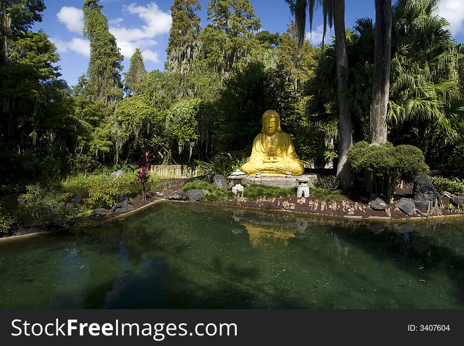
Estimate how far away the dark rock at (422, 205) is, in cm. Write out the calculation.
Endpoints: (415, 205), (428, 205)
True size: about 32.7 cm
Size in pixels = 428 - 415 = 13 px
Focal length: about 300 px
Depth = focal length * true size / size in pixels = 300 * 32.7 / 13 = 754.6 cm
